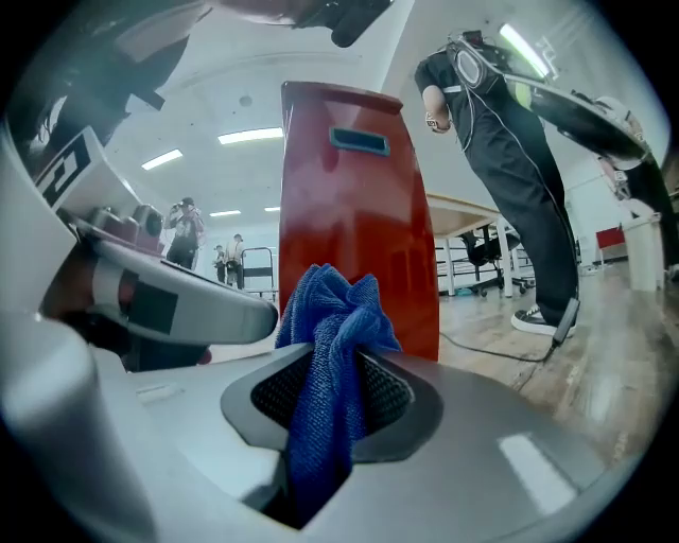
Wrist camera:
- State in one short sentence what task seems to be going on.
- The gripper seems to be wiping the glossy red object with a blue cloth.
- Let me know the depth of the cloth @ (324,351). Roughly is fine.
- roughly 0.10 meters
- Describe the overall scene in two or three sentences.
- A wide-angle camera on a silver gripper looks out over a bright indoor room with ceiling lights and a wood-look floor. The gripper holds a crumpled blue cloth in front of a tall, glossy red object with a small dark panel near its top. Several people are standing around the room, and a table and an office chair are visible behind the red object.
